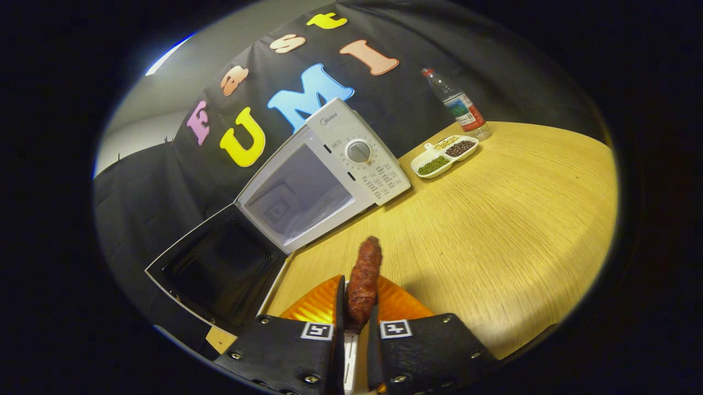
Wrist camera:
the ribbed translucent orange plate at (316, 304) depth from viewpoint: 4in
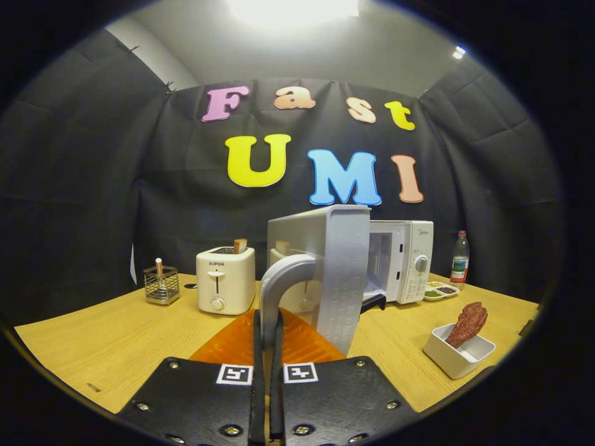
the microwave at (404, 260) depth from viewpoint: 17in
